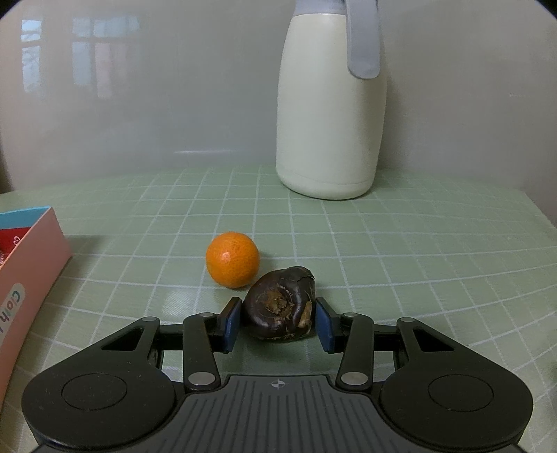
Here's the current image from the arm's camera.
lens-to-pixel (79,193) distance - 0.321 m
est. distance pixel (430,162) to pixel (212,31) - 0.414 m
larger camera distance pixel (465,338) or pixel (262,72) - pixel (262,72)
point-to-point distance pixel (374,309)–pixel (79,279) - 0.250 m
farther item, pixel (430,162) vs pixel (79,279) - pixel (430,162)
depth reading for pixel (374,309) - 0.173 m
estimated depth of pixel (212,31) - 0.274 m
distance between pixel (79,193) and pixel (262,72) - 0.339 m
